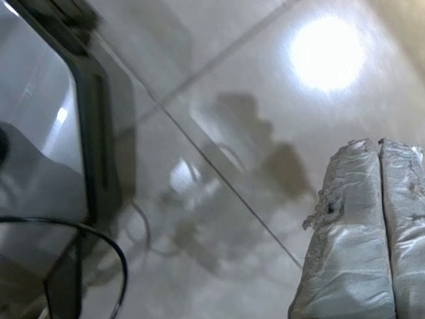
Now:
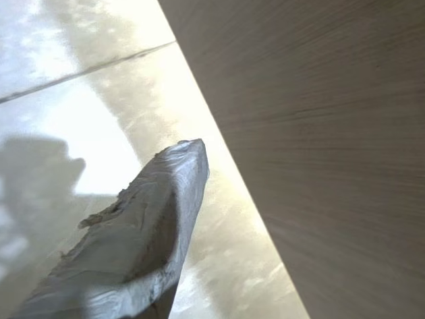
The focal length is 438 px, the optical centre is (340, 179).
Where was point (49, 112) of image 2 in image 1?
[328, 0]
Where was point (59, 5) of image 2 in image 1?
out of view
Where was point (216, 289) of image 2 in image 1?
out of view
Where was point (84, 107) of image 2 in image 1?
out of view
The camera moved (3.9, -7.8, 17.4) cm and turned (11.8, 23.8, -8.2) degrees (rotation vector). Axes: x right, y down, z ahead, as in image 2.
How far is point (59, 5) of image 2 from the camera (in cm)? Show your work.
Same point in image 1: out of view, so can't triangulate
Estimated depth ≈ 41.1 cm
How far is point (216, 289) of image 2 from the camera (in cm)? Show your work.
Same point in image 1: out of view, so can't triangulate
Estimated depth ≈ 51.0 cm
